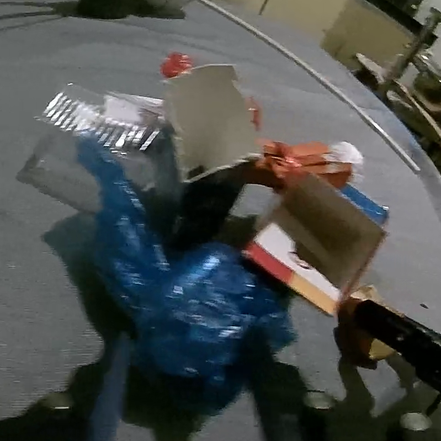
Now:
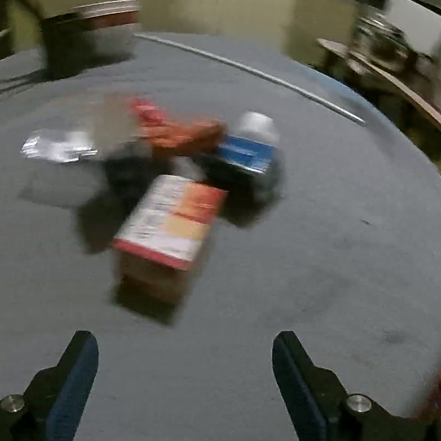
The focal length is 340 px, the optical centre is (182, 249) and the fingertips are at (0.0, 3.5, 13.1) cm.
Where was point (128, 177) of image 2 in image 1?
[209, 206]
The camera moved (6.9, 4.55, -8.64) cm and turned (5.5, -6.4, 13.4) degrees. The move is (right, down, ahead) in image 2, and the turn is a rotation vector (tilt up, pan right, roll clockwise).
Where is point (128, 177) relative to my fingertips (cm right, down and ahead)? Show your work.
Same point in image 1: (209, 206)
Lens distortion: small
Corrected for the turn = (209, 206) rotated by (-5.5, 6.4, -13.4) degrees = (240, 229)
Parallax in x = 240 - 128 = 112 px
Pixels from centre = 240 - 182 = 58 px
Depth = (focal length · move right - pixels from centre · move ahead) / parallax = (340 · 6.9 - 58 · (-8.64)) / 112 = (2346 - (-501.12)) / 112 = 2847.12 / 112 = 25.4 cm
Right of the camera = (x - centre x) · depth / focal length = (128 - 182) · 25.4 / 340 = -4.0 cm
Down from the camera = (y - centre y) · depth / focal length = (177 - 249) · 25.4 / 340 = -5.4 cm
From the fingertips = (right, down, depth) - fingertips = (-4.0, -5.4, 25.4) - (0.0, 3.5, 13.1) = (-4.0, -8.9, 12.3) cm
Between the fingers? no
